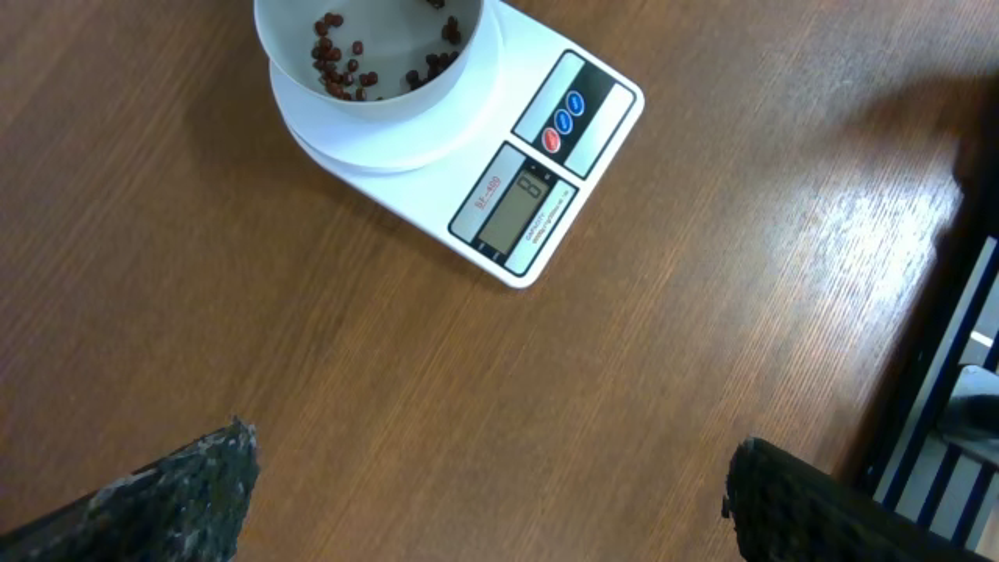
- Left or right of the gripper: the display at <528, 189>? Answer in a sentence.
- The lateral correction needed for the display at <528, 189> is to the right.
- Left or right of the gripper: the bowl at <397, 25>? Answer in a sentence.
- The lateral correction needed for the bowl at <397, 25> is to the left.
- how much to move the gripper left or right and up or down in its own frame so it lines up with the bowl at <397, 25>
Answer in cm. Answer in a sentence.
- To line the gripper up with the bowl at <397, 25> in its own frame, it should move 6.2 centimeters to the left and 7.7 centimeters up.
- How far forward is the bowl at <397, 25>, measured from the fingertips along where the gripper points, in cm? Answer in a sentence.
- Moving straight along its axis, the tool tip reaches the level of the bowl at <397, 25> after 27.1 centimeters.
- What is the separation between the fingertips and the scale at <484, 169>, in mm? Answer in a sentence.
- The distance from the fingertips to the scale at <484, 169> is 240 millimeters.
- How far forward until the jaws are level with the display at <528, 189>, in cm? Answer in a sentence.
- Moving straight along its axis, the tool tip reaches the level of the display at <528, 189> after 23.6 centimeters.
